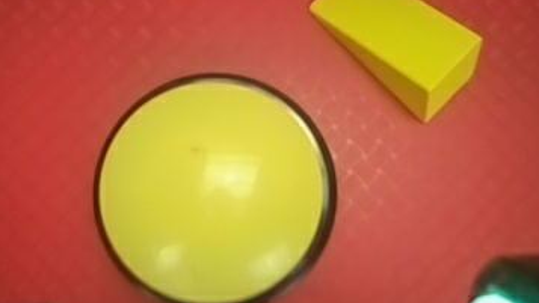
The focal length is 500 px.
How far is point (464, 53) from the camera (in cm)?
17.6
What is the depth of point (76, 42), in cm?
19.2
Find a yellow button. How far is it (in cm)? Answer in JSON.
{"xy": [215, 177], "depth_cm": 15.4}
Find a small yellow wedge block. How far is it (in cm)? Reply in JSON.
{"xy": [409, 44], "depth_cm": 18.2}
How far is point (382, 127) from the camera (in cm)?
19.8
